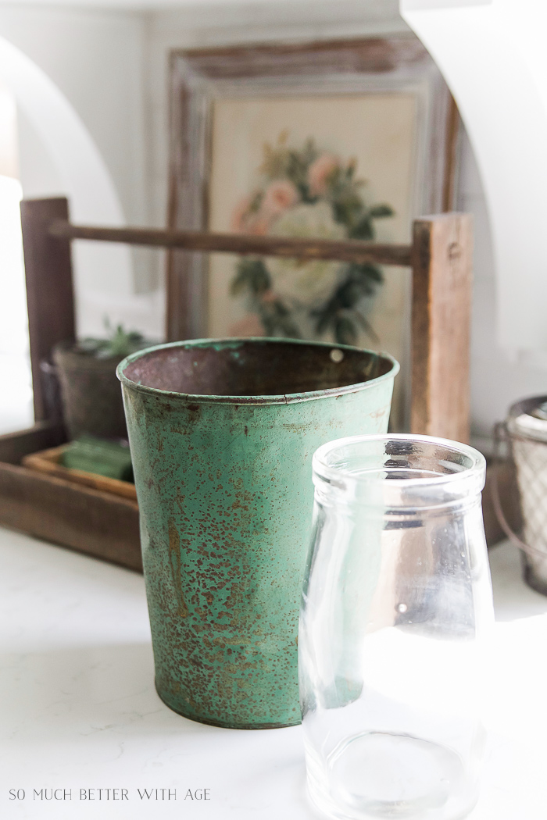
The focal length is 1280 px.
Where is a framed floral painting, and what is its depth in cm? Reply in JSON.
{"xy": [305, 184], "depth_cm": 134.4}
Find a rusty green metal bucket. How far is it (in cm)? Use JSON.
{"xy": [235, 506], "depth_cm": 89.0}
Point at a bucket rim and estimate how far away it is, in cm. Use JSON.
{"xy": [253, 400], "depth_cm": 86.9}
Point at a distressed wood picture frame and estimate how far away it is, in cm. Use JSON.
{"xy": [301, 85], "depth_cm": 133.4}
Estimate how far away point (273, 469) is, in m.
0.887
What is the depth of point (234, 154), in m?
1.396
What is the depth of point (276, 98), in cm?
135.5
